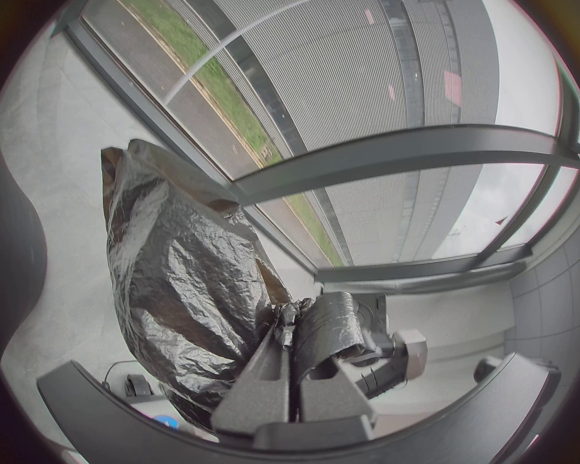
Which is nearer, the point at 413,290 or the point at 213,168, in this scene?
the point at 213,168

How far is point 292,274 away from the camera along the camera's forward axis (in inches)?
56.65

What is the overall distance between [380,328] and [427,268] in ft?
2.699

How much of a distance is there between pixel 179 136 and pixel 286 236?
1002 millimetres

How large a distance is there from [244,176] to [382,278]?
1.689 meters

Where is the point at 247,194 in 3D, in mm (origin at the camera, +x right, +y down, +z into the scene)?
(-190, -170, 692)

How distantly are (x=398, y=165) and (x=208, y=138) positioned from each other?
79.0 centimetres

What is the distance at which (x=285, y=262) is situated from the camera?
136.3 cm

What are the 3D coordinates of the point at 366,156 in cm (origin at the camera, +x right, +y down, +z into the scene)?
(26.1, -25.8, 48.4)

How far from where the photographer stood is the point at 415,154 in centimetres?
40.0

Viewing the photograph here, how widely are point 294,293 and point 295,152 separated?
1.233 m

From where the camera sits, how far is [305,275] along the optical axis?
170.9cm

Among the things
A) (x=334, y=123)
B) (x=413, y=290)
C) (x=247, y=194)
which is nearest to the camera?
(x=334, y=123)

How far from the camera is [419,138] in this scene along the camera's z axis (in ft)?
1.389

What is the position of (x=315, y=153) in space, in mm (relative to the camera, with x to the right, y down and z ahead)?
(104, -320, 612)

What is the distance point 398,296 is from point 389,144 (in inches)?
76.77

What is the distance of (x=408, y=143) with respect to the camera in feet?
1.424

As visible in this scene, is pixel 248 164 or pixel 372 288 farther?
pixel 372 288

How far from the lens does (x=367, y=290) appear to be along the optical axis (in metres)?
1.817

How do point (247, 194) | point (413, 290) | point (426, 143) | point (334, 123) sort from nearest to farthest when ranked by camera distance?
point (426, 143)
point (334, 123)
point (247, 194)
point (413, 290)

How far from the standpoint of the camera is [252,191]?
2.226 ft

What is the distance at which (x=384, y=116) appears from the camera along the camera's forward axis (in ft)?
1.497

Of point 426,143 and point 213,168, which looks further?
point 213,168
